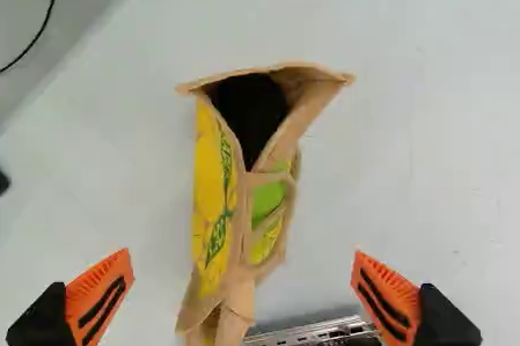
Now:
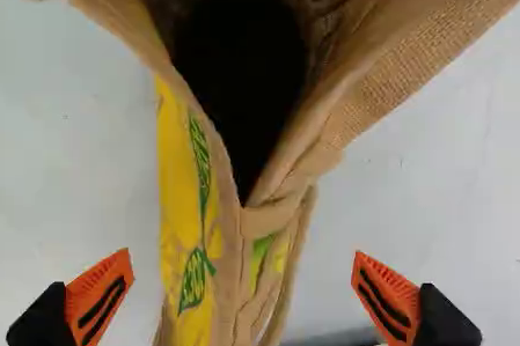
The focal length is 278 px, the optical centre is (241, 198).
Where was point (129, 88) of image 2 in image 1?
[177, 129]
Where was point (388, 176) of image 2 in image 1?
[347, 186]
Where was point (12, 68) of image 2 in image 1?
[106, 117]
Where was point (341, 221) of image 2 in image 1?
[317, 218]
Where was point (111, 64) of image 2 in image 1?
[168, 114]
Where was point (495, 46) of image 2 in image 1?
[407, 102]
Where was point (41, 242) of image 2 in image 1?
[107, 232]
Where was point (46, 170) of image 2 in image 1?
[119, 181]
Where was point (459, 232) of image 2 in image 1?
[403, 227]
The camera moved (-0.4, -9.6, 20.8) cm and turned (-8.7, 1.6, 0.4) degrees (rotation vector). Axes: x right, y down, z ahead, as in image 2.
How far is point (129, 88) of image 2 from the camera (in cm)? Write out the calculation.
Same point in image 1: (177, 129)
Lens distortion: small
Without the rotation = (177, 129) rotated by (8.7, -1.6, -0.4) degrees = (165, 82)
Shift in x = 165 - 129 = 36 px
Pixels from centre = 165 - 241 = -76 px
Depth = (focal length · move right - pixels from centre · move ahead) / shift = (278 · (-0.4) - (-76) · 20.8) / 36 = (-111.2 - (-1580.8)) / 36 = 1469.6 / 36 = 40.8 cm
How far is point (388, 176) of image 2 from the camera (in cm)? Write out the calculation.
Same point in image 1: (347, 186)
Lens distortion: small
Without the rotation = (347, 186) rotated by (8.7, -1.6, -0.4) degrees = (340, 143)
Shift in x = 340 - 388 = -48 px
Pixels from centre = 340 - 241 = 99 px
Depth = (focal length · move right - pixels from centre · move ahead) / shift = (278 · (-0.4) - 99 · 20.8) / (-48) = (-111.2 - 2059.2) / (-48) = -2170.4 / (-48) = 45.2 cm
